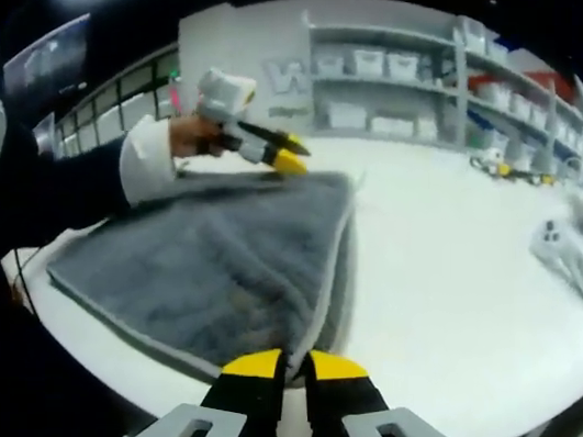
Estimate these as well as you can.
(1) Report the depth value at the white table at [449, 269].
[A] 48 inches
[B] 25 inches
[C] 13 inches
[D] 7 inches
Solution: D
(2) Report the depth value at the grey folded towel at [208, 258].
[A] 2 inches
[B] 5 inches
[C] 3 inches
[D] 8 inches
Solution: D
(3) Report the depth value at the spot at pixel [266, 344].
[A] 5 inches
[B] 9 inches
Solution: A
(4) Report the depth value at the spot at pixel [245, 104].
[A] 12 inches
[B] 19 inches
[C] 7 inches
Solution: A
